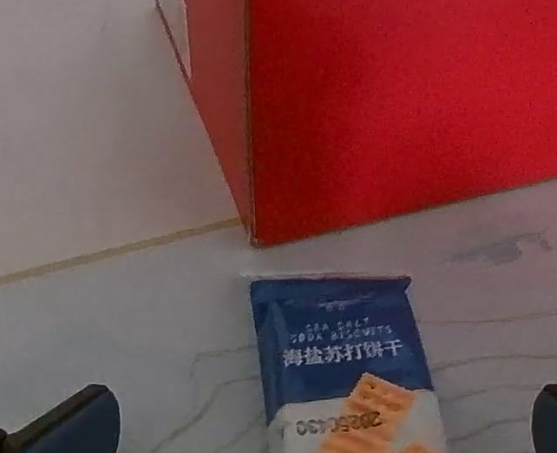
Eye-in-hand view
the spot at pixel column 511, row 396 distance from viewpoint:
165 mm
front-most of the spot at pixel column 426, row 329, the spot at pixel column 139, row 185:
The spot at pixel column 426, row 329
the spot at pixel column 77, row 180 minus the spot at pixel column 553, row 327 depth:
53 mm
camera range to the spot at pixel column 110, row 184:
232 mm
the spot at pixel column 280, row 45 distance to camera:
157 mm
the spot at pixel column 139, row 185 distance from the spot at pixel column 280, row 45:
95 mm
